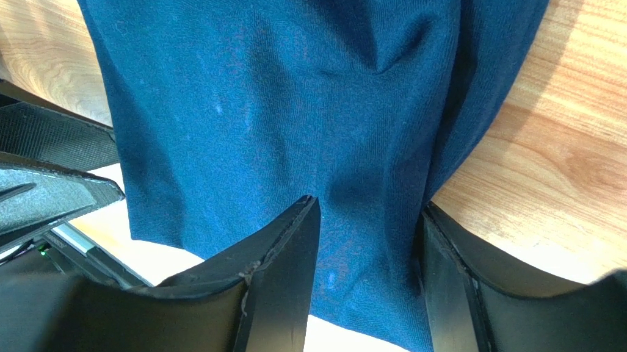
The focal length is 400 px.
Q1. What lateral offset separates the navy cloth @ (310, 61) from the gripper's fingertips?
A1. Roughly 2.0 centimetres left for the navy cloth.

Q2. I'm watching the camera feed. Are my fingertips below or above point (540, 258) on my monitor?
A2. The fingertips appear above point (540, 258) in the photo.

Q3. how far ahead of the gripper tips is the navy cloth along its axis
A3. Looks like 3.1 centimetres.

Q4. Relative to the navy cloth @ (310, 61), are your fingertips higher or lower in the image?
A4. The fingertips are lower in the image.

